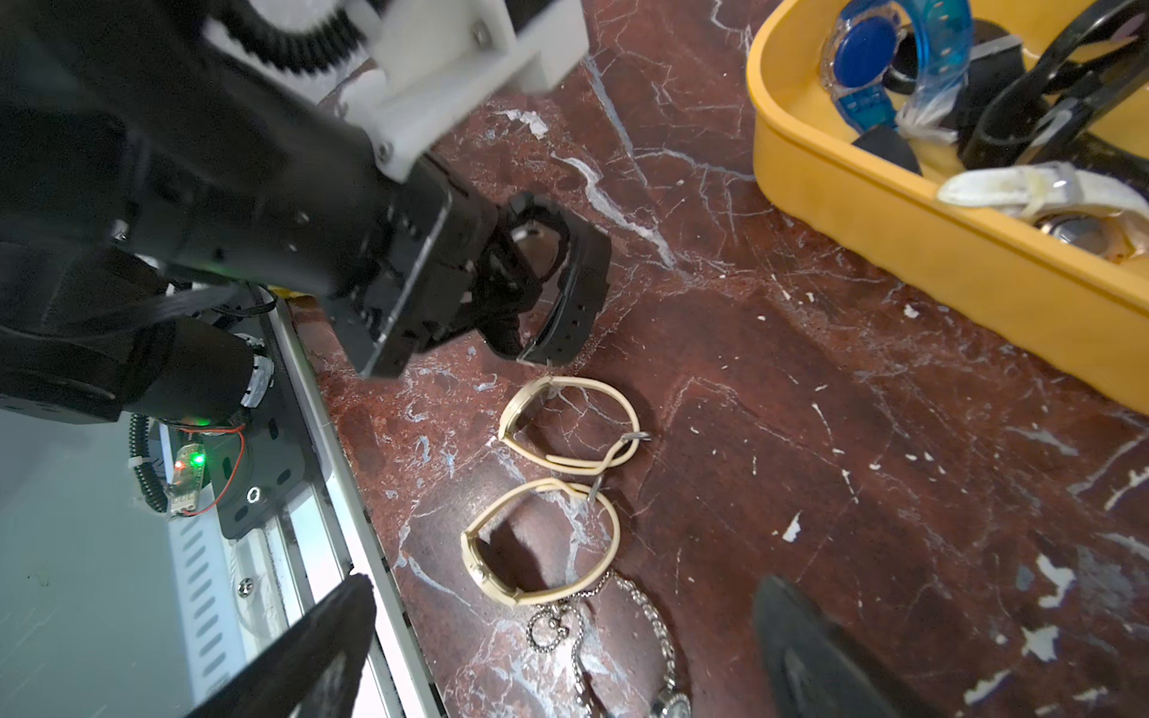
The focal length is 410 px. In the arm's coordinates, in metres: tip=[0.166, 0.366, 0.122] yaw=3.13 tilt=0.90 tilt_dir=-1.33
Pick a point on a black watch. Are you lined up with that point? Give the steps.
Black watch: pixel (567, 294)
Where the gripper would land if it went straight down: (633, 568)
Error right in the image ≈ -0.014 m
Error up in the image ≈ 0.105 m
Image right, in the arm's axes = (cos(yaw), sin(yaw)) = (cos(3.13), sin(3.13)) = (-1.000, 0.012)
Image up, in the arm's axes = (-sin(yaw), cos(yaw)) = (-0.012, -1.000)
Move = error right · image right + error up · image up = -0.014 · (-1.000, 0.012) + 0.105 · (-0.012, -1.000) = (0.013, -0.105) m
Goal = tip + move = (0.166, 0.366) + (0.013, -0.105) = (0.179, 0.261) m
Distance to move = √(0.013² + (-0.105)²) = 0.106 m
Lined up (within 0.02 m)? 0.106 ≥ 0.02, so no
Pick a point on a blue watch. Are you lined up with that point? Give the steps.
Blue watch: pixel (871, 54)
Where the gripper would land if it went straight down: (633, 568)
Error right in the image ≈ 0.146 m
Error up in the image ≈ 0.236 m
Image right, in the arm's axes = (cos(yaw), sin(yaw)) = (cos(3.13), sin(3.13)) = (-1.000, 0.012)
Image up, in the arm's axes = (-sin(yaw), cos(yaw)) = (-0.012, -1.000)
Move = error right · image right + error up · image up = 0.146 · (-1.000, 0.012) + 0.236 · (-0.012, -1.000) = (-0.149, -0.234) m
Goal = tip + move = (0.166, 0.366) + (-0.149, -0.234) = (0.017, 0.132) m
Distance to move = √((-0.149)² + (-0.234)²) = 0.277 m
Lined up (within 0.02 m)? 0.277 ≥ 0.02, so no
